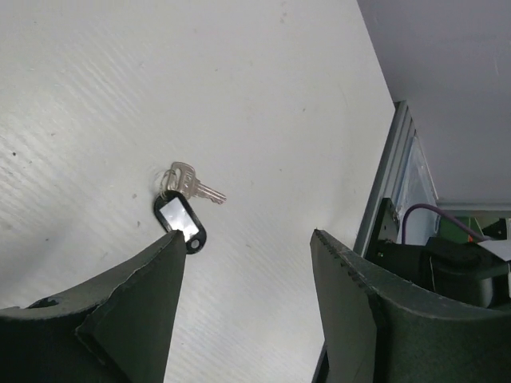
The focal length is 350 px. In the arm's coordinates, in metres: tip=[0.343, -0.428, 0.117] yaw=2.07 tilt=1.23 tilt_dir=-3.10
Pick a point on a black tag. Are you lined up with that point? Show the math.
Black tag: pixel (180, 219)
Where the gripper would land if lowered straight down: (138, 238)
Gap right in the image ≈ 0.027 m
Gap up in the image ≈ 0.012 m
Image right, in the arm's axes = (cos(yaw), sin(yaw)) = (cos(2.07), sin(2.07)) = (-0.479, 0.878)
Image up, in the arm's axes = (-sin(yaw), cos(yaw)) = (-0.878, -0.479)
Move = gap right × image right + gap up × image up = 0.027 × (-0.479, 0.878) + 0.012 × (-0.878, -0.479) = (-0.023, 0.018) m
New position = tip + move = (0.343, -0.428) + (-0.023, 0.018) = (0.320, -0.410) m
Length of the move = √((-0.023)² + 0.018²) = 0.029 m
Lined up (within 0.02 m)? 0.029 ≥ 0.02, so no
